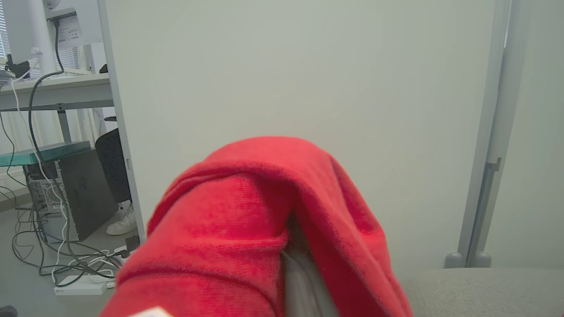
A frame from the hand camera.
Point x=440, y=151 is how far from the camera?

It's about 64.3 cm away.

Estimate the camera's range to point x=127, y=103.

Somewhere near 70.3 cm.

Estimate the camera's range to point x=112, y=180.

Somewhere near 123.4 cm.

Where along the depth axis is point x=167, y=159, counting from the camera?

Roughly 72.7 cm from the viewpoint.

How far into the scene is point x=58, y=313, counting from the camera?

75.2 cm.

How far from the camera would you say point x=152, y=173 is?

Roughly 74.3 cm from the viewpoint.

